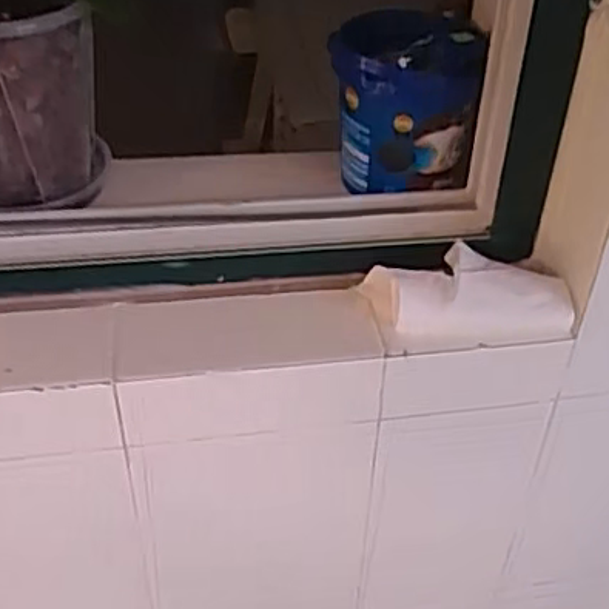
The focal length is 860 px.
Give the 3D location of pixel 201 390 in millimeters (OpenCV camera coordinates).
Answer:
(-74, 63, 639)

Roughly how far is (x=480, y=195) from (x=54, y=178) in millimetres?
357

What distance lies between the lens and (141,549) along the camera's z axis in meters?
0.745

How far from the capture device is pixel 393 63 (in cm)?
70.4

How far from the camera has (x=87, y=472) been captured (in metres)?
0.675

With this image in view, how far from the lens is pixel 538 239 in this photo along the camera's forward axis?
0.707 meters

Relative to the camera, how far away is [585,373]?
696 mm

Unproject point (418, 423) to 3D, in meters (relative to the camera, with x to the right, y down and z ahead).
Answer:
(0.095, 0.098, 0.706)

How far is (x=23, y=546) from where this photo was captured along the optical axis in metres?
0.720

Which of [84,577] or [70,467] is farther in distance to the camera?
[84,577]

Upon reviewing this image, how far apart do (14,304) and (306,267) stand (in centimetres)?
22.2

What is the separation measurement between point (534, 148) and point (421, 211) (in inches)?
4.28

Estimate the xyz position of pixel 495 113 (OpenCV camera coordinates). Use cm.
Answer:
(16.1, -16.0, 71.5)

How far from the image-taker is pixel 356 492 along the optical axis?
0.781 m

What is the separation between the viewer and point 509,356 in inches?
26.48

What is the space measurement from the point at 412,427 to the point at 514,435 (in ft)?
0.323

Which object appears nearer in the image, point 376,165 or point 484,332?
point 484,332

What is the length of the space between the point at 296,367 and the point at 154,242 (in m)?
0.166

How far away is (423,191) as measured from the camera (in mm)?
757

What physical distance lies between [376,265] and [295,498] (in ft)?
0.773
